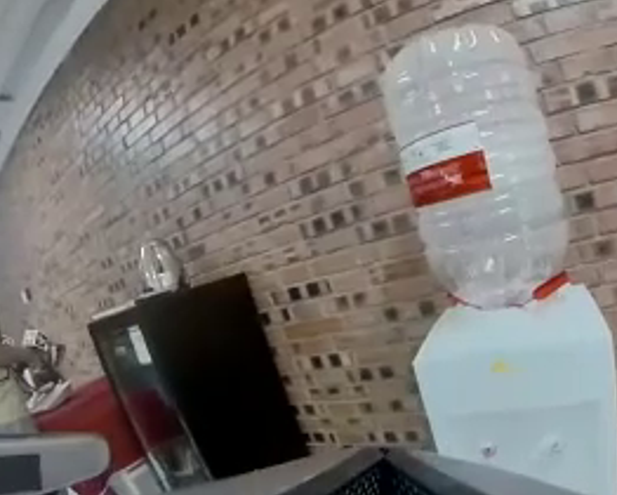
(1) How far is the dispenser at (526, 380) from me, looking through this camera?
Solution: 16.1 inches.
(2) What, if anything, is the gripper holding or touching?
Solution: The gripper does not appear to be holding or touching any object.
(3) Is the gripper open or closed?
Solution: It cannot be clearly determined.
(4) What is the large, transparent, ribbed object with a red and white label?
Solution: A water bottle.
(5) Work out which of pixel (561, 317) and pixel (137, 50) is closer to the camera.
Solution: Pixel (561, 317).
